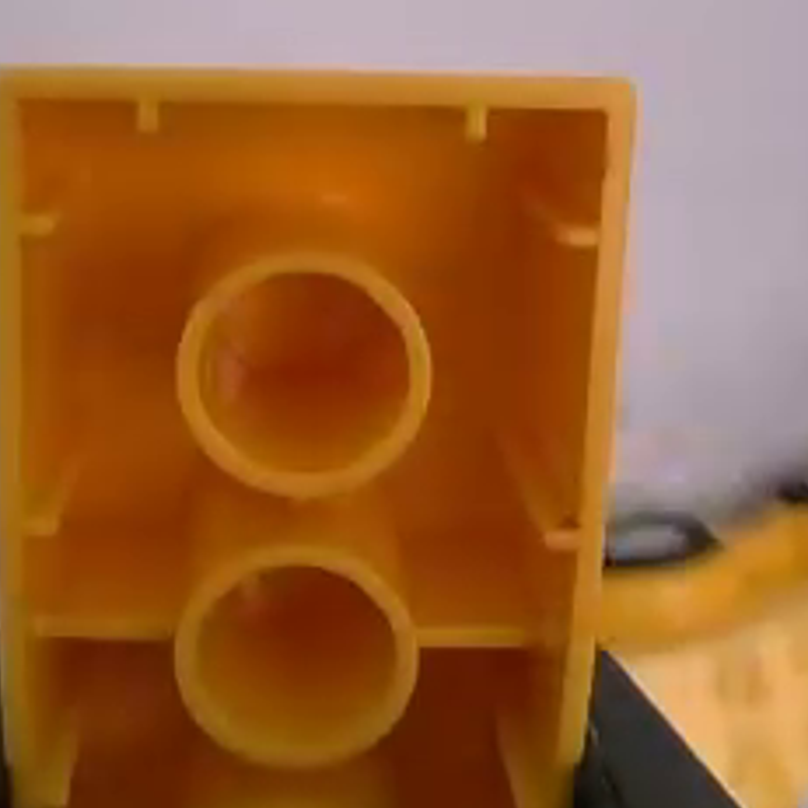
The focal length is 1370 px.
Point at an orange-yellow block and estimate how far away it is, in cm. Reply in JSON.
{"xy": [313, 306], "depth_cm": 8.4}
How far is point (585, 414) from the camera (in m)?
0.077
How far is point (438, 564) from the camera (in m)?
0.084
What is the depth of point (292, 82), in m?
0.077
